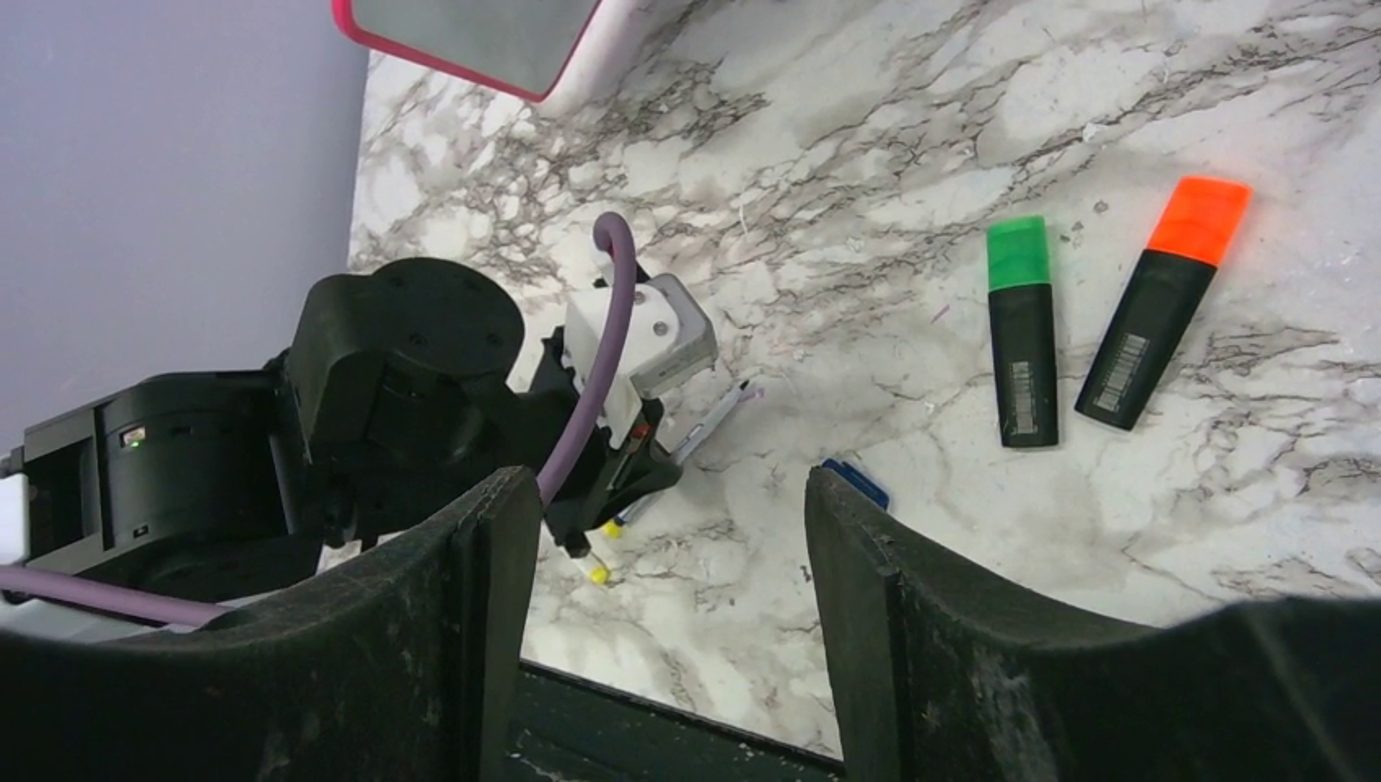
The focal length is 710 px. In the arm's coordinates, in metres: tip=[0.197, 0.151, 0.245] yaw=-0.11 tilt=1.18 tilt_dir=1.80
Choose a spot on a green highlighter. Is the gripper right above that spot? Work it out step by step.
Green highlighter: pixel (1023, 334)
Where the gripper would land: (1003, 505)
Offset right in the picture ~ 0.020 m
Offset up in the picture ~ 0.076 m
Picture right, in the arm's axes = (cos(yaw), sin(yaw)) = (cos(-0.11), sin(-0.11)) = (0.994, -0.110)
Picture up, in the arm's axes = (-sin(yaw), cos(yaw)) = (0.110, 0.994)
Move = offset right * picture right + offset up * picture up = 0.020 * (0.994, -0.110) + 0.076 * (0.110, 0.994) = (0.028, 0.073) m
Goal = tip + move = (0.197, 0.151) + (0.028, 0.073) = (0.225, 0.224) m
Length of the move = sqrt(0.028**2 + 0.073**2) = 0.078 m
Lined up (within 0.02 m)? 0.078 >= 0.02, so no
